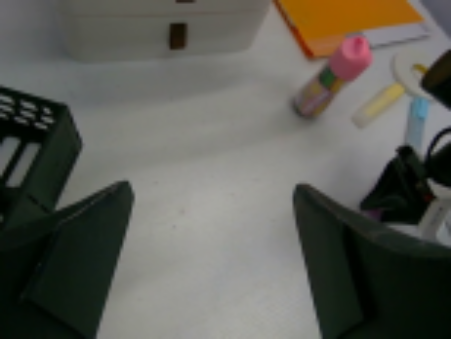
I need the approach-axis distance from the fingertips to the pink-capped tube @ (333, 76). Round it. Approx. 0.23 m
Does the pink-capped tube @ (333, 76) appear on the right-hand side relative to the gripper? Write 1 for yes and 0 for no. 1
